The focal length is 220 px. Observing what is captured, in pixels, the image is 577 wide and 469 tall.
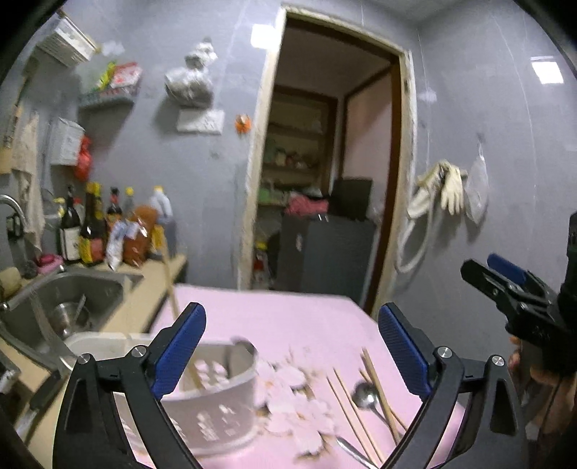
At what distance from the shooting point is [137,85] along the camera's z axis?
52.9 cm

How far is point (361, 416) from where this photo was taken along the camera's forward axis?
8.60 inches

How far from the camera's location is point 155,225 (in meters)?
0.627

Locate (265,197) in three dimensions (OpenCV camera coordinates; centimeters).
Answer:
(-21.9, -41.2, 194.4)

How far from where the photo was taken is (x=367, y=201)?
53.31 inches

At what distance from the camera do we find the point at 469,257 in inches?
26.89

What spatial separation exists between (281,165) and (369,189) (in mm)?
984

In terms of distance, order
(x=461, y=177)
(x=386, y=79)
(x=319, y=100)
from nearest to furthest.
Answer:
(x=461, y=177), (x=386, y=79), (x=319, y=100)

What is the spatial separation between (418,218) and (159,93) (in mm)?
1243

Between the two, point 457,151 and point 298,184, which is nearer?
point 457,151

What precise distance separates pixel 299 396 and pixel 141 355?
0.265m

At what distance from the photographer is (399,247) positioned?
2.905 feet

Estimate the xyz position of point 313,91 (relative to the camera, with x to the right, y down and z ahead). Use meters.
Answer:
(0.239, -1.511, 1.816)

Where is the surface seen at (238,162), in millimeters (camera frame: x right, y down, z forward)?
(-183, -291, 748)

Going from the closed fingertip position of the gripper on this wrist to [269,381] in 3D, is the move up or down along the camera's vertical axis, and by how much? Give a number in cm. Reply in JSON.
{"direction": "down", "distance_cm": 16.6}

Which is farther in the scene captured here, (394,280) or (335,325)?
(394,280)

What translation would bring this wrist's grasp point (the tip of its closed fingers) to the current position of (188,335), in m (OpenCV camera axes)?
(-0.047, 0.008, -0.041)

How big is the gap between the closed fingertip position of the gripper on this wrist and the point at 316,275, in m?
1.217

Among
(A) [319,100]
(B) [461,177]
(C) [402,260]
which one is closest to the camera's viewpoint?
(B) [461,177]

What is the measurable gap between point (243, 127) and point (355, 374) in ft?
2.582

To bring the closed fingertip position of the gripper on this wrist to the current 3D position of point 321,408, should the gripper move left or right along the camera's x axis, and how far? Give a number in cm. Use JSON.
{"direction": "right", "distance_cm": 4.2}

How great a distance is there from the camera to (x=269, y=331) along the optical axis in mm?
402

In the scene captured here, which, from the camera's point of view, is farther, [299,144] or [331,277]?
[299,144]

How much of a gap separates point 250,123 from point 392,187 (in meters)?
0.746

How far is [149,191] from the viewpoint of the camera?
0.678 m

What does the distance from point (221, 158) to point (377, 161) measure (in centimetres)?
111.0

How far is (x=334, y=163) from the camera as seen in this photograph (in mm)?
2011
